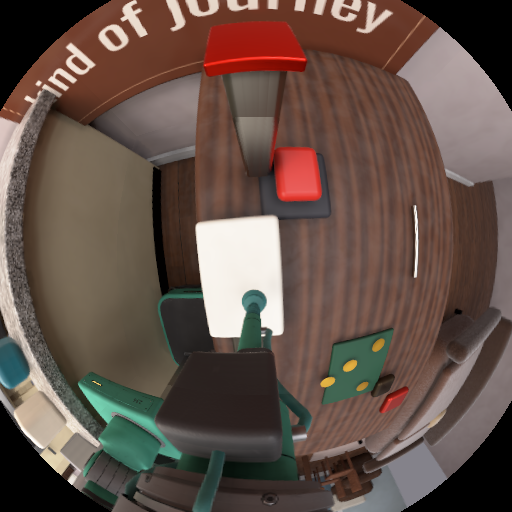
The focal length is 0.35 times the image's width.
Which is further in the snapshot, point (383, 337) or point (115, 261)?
point (115, 261)

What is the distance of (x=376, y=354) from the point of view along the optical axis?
30.9 cm

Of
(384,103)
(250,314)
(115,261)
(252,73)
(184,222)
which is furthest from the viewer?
(184,222)

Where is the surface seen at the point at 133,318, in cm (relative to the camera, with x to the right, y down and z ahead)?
(-62.2, 31.8, 71.2)

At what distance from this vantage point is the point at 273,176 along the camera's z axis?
265mm

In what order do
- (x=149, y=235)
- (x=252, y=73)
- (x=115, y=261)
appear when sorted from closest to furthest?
(x=252, y=73)
(x=115, y=261)
(x=149, y=235)

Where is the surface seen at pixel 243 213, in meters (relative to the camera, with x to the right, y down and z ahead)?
(-0.021, -0.072, 0.293)

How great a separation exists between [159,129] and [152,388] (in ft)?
4.644

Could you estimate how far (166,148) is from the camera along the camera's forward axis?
34.26 inches

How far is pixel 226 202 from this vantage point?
0.291m

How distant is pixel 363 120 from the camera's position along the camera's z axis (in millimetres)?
261

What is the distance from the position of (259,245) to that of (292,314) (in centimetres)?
14.8

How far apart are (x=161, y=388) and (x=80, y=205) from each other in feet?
3.525

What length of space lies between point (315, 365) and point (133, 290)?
0.876m

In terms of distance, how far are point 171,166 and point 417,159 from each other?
1310 millimetres

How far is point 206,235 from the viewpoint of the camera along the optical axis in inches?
10.26

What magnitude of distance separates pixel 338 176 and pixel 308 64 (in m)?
0.340

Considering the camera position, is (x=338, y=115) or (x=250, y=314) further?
(x=338, y=115)

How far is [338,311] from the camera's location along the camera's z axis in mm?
309

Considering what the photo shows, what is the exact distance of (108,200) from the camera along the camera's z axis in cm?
57.8

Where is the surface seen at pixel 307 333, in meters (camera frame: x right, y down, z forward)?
(0.101, 0.152, 0.316)

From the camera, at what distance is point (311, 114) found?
0.266m

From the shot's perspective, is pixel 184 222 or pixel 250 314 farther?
pixel 184 222
